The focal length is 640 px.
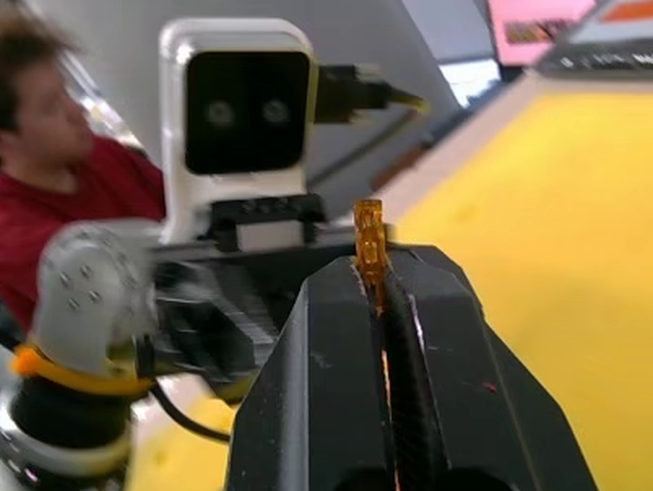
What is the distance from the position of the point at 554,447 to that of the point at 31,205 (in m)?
1.066

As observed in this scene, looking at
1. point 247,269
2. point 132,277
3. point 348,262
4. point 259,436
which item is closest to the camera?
point 259,436

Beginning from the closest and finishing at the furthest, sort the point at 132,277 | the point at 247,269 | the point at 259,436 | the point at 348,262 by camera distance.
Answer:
the point at 259,436
the point at 348,262
the point at 247,269
the point at 132,277

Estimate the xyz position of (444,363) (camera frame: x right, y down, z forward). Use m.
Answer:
(0.012, 0.012, 0.067)

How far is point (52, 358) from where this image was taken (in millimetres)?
287

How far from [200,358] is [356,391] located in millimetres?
122

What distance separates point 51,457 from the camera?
0.293 m

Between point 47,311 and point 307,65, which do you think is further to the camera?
point 47,311

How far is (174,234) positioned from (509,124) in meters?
0.504

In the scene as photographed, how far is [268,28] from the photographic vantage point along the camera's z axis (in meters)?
0.193

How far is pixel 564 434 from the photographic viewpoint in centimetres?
6.3

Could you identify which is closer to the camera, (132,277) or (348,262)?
(348,262)

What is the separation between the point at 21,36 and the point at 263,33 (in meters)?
0.868

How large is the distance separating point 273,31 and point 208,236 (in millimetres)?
65

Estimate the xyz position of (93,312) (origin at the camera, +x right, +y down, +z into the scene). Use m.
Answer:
(-0.100, 0.029, 0.275)

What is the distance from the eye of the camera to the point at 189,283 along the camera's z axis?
179mm

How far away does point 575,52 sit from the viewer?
2.113 feet

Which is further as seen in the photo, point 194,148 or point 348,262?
point 194,148

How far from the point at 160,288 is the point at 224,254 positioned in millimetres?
23

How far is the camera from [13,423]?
0.298m

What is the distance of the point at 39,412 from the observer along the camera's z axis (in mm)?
292

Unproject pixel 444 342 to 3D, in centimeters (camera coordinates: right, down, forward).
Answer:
(1.3, 1.0, 7.0)

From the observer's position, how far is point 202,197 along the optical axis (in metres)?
0.207
